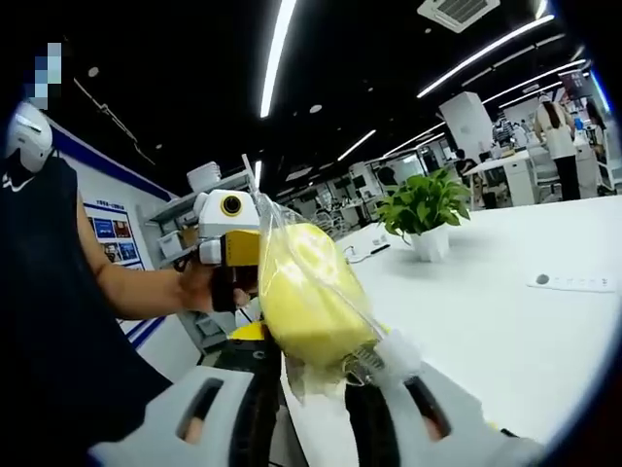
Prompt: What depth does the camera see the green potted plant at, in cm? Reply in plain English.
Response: It's 57.5 cm away.

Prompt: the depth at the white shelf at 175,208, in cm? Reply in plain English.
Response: Roughly 217.9 cm from the viewpoint.

